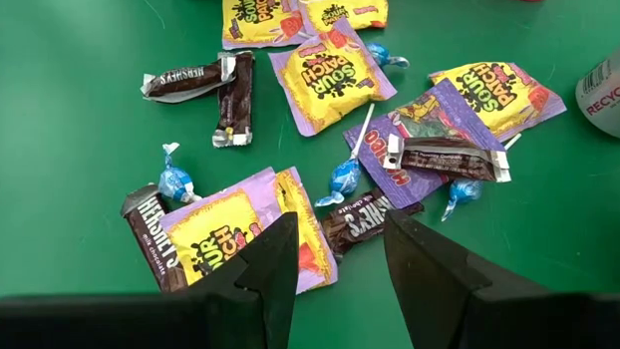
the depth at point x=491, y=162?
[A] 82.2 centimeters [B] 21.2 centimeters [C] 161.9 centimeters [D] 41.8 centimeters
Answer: B
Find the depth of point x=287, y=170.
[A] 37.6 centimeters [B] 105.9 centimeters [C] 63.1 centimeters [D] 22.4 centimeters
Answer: D
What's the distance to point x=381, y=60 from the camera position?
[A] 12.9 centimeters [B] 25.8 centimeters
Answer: B
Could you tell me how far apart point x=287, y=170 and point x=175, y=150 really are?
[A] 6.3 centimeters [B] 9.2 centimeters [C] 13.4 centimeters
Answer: B
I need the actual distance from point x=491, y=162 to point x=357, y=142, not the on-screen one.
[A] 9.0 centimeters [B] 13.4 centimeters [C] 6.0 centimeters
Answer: A
